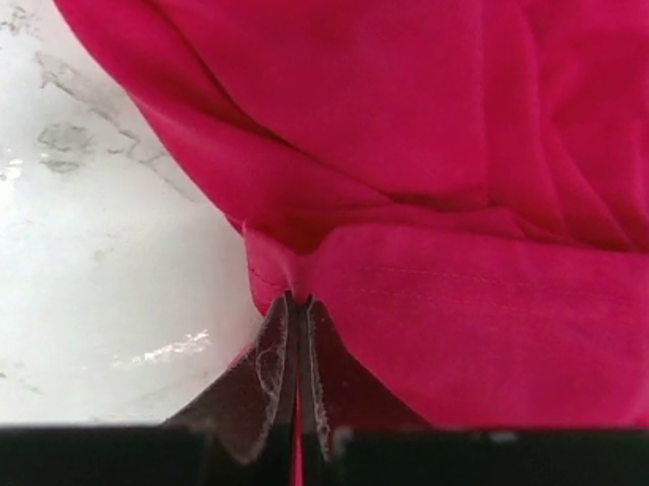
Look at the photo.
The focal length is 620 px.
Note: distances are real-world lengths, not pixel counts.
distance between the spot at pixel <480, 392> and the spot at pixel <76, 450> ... 16.1 cm.
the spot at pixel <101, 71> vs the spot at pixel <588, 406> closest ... The spot at pixel <101, 71>.
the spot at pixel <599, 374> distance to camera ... 18.5 cm.
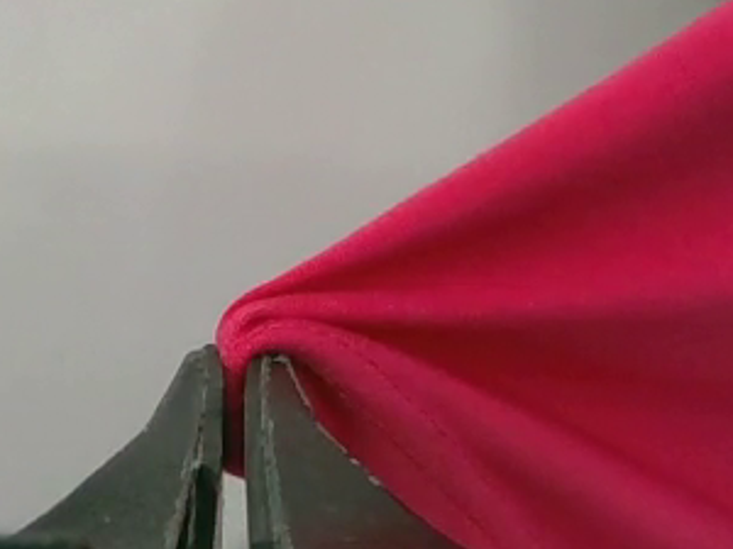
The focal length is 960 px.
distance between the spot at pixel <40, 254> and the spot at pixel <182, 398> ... 67.4 cm.
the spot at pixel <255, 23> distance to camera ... 76.5 cm.
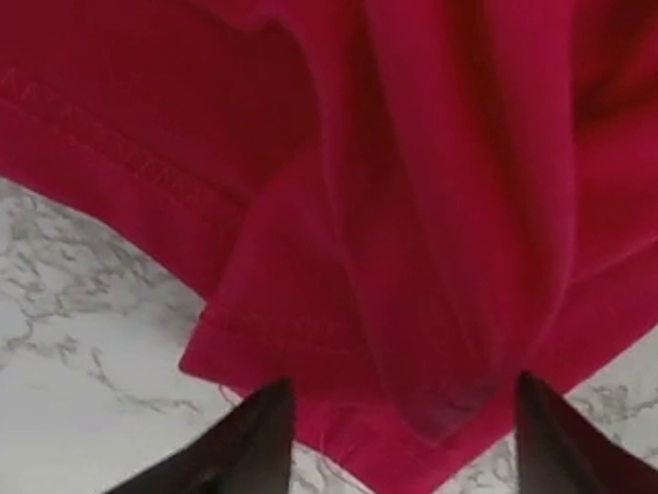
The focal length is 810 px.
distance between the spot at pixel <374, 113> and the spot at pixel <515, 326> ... 3.9 cm.
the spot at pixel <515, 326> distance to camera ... 12.2 cm.
